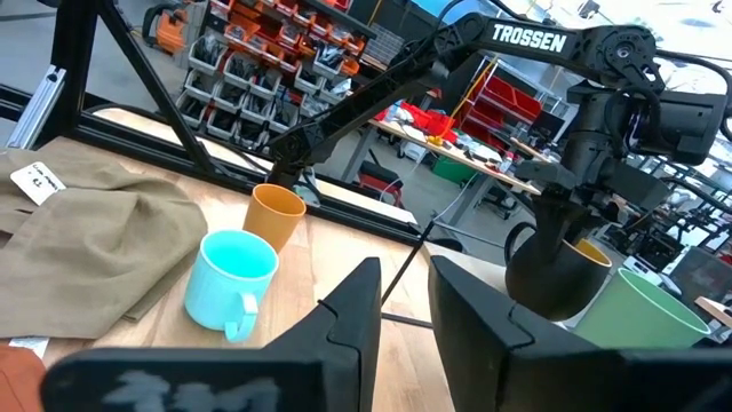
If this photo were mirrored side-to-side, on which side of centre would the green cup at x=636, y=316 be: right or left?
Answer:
Left
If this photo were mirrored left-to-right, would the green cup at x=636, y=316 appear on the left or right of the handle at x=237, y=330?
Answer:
Left
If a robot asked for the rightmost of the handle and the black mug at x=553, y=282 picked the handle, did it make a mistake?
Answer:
Yes
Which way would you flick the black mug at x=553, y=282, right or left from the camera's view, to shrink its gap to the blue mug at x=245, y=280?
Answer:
Left
